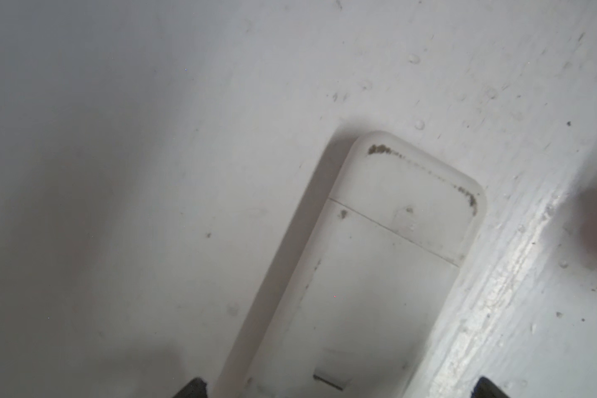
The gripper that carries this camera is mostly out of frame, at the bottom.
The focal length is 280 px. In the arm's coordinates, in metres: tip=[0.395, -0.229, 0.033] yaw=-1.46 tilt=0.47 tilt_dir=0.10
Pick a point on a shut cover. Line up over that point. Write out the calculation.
Shut cover: pixel (371, 324)
Spot straight below the gripper: (335, 380)
Offset right in the image ~ 0.013 m
Offset up in the image ~ 0.020 m
Image right, in the arm's axes = (cos(yaw), sin(yaw)) = (cos(-1.46), sin(-1.46)) = (0.111, -0.994)
Image up, in the arm's axes = (-sin(yaw), cos(yaw)) = (0.994, 0.111)
Move = offset right * image right + offset up * image up = 0.013 * (0.111, -0.994) + 0.020 * (0.994, 0.111) = (0.021, -0.011) m
Goal = tip + move = (0.395, -0.229) + (0.021, -0.011) = (0.416, -0.240) m
Length of the move = sqrt(0.021**2 + (-0.011)**2) = 0.024 m
Lined up before moving (within 0.02 m)? 0.024 >= 0.02, so no
